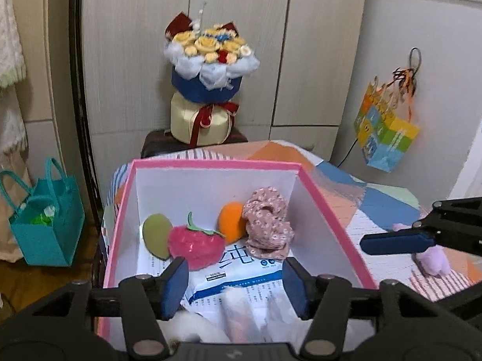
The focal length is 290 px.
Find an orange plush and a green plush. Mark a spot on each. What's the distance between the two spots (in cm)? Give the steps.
Orange plush: pixel (231, 220), depth ≈ 34.4 cm
Green plush: pixel (157, 235), depth ≈ 33.4 cm
Gap in the image plane ≈ 8.8 cm
Depth gap = 34.4 − 33.4 = 1.0 cm
Total distance = √(gap in the image plane² + depth gap²) = √(8.8² + 1.0²) = 8.9 cm
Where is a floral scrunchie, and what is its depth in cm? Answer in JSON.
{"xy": [267, 228], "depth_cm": 29.7}
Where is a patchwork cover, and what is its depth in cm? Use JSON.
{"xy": [378, 196], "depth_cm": 50.8}
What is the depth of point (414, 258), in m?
0.393
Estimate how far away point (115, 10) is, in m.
0.743
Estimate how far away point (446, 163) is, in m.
0.703
